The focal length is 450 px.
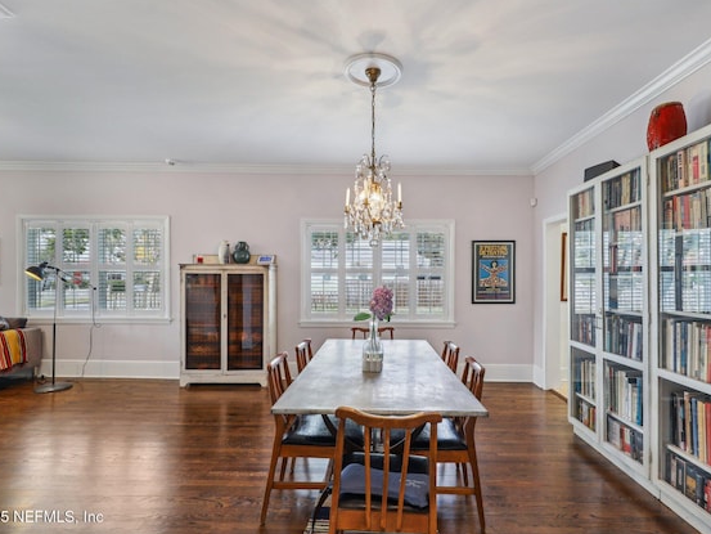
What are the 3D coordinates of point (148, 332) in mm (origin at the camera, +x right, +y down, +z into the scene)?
(-2519, 801, 5566)

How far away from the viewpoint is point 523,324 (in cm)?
543

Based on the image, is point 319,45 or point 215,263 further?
point 215,263

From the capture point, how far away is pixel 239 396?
4.80m

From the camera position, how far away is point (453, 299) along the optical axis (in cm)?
546

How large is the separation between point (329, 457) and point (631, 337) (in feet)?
6.71

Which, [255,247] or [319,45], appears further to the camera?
[255,247]

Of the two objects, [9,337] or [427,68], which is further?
[9,337]

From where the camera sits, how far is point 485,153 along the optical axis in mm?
4784

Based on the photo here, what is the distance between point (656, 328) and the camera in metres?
2.56

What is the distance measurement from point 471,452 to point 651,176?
192 centimetres

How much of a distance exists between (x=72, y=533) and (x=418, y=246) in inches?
166

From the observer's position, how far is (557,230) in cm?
500

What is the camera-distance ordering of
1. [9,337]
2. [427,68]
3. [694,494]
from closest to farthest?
[694,494]
[427,68]
[9,337]

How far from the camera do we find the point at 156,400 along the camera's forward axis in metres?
4.63

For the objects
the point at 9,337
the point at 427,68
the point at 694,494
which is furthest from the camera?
the point at 9,337

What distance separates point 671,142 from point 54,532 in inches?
156

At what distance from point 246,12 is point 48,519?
2875 mm

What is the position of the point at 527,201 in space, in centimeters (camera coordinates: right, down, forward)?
(213, -81, 544)

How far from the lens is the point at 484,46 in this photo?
2.53 metres

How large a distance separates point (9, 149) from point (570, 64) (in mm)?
5543

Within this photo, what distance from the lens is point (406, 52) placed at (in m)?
2.60

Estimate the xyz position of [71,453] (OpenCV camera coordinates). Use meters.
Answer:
(-2.06, 1.35, 3.33)
